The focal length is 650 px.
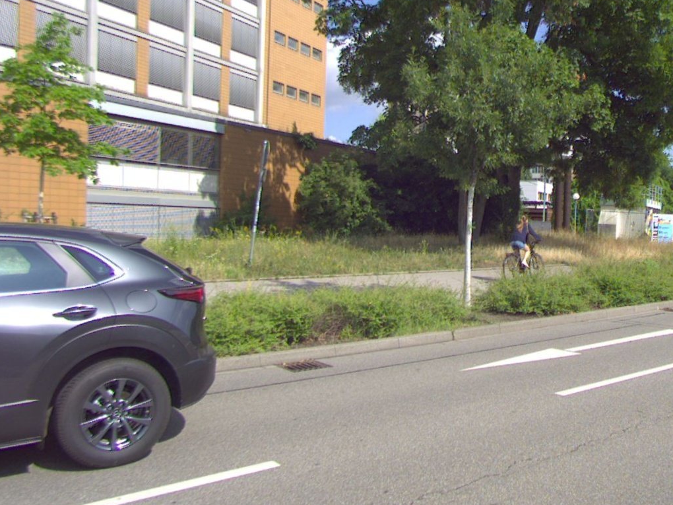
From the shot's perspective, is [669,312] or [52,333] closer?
[52,333]

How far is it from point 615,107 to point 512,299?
15.6 m

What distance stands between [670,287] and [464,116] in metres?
7.03

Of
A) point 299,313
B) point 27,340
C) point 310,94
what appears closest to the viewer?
point 27,340

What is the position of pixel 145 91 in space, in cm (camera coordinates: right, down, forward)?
(-1089, -902, 4011)

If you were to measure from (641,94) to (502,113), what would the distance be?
16.0m

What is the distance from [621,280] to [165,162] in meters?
17.8

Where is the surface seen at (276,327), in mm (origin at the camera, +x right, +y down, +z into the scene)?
(-722, 901, 8569)

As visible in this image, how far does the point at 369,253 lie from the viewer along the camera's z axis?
1972 cm

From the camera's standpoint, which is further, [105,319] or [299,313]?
[299,313]

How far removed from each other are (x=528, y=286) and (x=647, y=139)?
17.1m

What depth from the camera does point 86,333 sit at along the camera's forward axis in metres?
4.38

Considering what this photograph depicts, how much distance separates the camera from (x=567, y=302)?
36.6 feet

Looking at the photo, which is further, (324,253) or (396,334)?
(324,253)

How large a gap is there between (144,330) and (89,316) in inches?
13.2

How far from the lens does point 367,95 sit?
2240 centimetres

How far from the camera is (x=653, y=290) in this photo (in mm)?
12932

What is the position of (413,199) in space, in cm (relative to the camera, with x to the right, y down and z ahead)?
(398, -261, 3353)

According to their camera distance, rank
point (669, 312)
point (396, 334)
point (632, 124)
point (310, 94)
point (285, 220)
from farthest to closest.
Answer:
1. point (310, 94)
2. point (285, 220)
3. point (632, 124)
4. point (669, 312)
5. point (396, 334)

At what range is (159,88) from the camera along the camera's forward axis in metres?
41.2

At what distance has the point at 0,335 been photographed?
13.7 feet

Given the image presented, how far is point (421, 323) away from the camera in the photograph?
9.35 m

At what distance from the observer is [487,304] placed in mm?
11143
